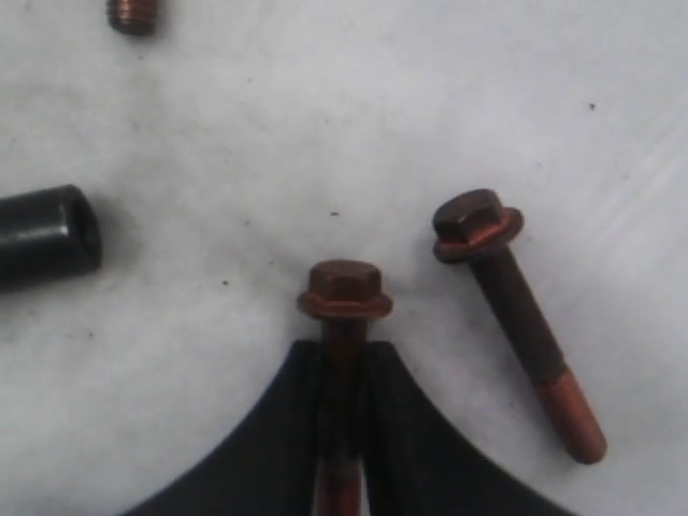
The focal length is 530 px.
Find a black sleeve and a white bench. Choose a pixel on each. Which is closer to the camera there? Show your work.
Black sleeve: at (44, 238), depth ~ 9.4 cm
White bench: at (323, 129), depth ~ 11.6 cm
Comparison: 9.4 < 11.6
Answer: black sleeve
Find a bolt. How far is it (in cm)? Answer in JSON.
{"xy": [344, 292], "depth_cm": 10.7}
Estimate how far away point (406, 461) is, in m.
0.073
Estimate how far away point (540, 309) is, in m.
0.130
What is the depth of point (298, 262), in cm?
11.8
